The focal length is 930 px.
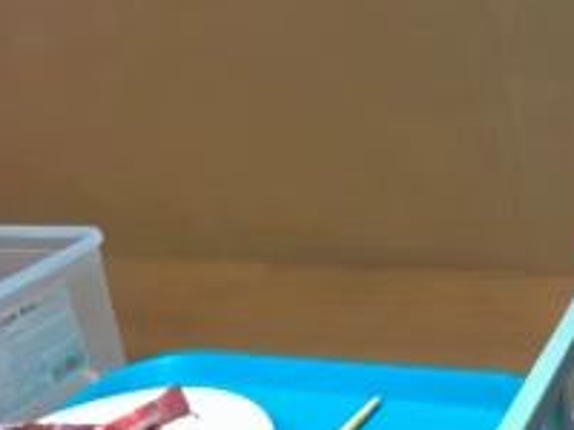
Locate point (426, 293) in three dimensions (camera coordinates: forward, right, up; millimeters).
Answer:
(672, 100, -56)

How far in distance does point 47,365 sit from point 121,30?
345 mm

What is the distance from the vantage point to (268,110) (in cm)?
77.1

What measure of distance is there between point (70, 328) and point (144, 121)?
0.990ft

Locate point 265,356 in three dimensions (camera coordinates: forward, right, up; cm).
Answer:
(63.7, -1.3, -9.5)

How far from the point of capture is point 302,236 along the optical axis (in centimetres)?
80.1

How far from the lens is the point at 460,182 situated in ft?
2.236

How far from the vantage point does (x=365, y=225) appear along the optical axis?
754 mm

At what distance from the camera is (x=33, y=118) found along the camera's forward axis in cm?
96.5

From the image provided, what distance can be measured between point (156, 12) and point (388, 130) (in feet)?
0.734

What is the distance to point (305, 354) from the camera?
62.2 cm

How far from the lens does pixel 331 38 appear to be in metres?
0.708

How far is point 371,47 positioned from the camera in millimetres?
687

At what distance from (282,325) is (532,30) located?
0.880ft

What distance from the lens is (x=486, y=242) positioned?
0.687 meters

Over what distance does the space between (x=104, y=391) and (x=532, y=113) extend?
32.8cm

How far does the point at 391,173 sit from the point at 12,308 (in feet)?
0.940

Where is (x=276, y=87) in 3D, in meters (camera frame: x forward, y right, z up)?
(0.758, -0.004, 0.098)
